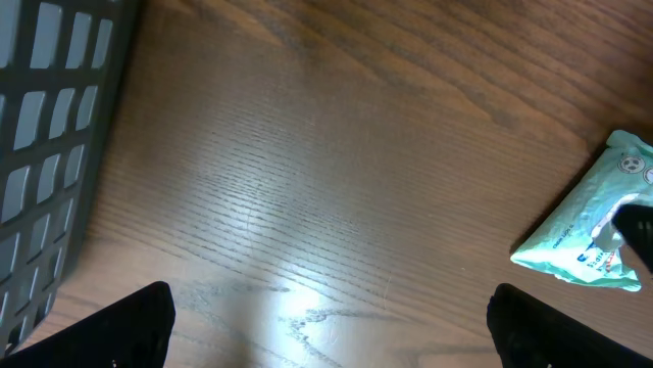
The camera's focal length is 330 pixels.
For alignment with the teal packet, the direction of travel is right.
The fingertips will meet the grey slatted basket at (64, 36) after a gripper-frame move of 4.5 inches left, 2.6 inches up and 3.4 inches forward.
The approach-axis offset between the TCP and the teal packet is 5.0 inches.
